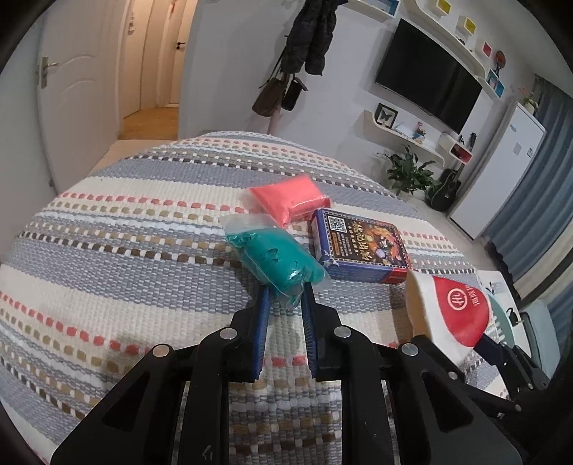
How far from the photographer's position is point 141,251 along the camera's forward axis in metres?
0.135

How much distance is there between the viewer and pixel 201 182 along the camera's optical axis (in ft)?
0.656

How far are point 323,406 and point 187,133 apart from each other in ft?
5.923

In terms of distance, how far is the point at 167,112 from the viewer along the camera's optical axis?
2.113 metres

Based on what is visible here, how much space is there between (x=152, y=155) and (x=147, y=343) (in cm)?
20.5

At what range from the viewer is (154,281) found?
125 mm

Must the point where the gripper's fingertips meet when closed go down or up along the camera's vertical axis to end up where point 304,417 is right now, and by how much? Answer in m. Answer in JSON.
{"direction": "down", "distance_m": 0.071}

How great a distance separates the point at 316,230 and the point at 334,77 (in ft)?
5.143

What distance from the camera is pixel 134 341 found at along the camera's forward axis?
0.096 metres

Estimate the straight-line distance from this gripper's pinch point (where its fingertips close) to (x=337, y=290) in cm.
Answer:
5.3

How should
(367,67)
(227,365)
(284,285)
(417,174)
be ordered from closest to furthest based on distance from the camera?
(227,365), (284,285), (367,67), (417,174)

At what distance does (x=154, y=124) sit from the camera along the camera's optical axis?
72.12 inches

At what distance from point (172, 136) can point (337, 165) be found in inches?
79.43

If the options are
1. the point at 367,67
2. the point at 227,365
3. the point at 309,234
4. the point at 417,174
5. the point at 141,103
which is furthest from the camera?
the point at 141,103

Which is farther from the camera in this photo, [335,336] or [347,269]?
[347,269]

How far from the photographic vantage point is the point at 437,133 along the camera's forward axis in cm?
156.4

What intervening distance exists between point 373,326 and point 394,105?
72.75 inches

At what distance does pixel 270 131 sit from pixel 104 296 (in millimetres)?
1423

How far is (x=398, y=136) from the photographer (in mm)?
1585

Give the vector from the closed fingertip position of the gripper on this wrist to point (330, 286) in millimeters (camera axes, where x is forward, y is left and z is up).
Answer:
(35, -33, -3)

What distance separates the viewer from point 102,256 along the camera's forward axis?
12.0cm

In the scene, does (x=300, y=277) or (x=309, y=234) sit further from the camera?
(x=309, y=234)

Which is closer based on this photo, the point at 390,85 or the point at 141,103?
the point at 390,85

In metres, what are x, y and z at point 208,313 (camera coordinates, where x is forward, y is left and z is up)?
(0.125, 0.049, -0.047)

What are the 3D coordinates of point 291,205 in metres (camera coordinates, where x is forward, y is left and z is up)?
(0.180, -0.004, 0.026)

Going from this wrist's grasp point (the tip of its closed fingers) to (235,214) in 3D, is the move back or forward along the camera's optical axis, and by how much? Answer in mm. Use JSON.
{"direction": "forward", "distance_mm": 54}

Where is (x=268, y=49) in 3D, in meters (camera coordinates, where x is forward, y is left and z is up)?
(1.055, 0.127, 1.231)
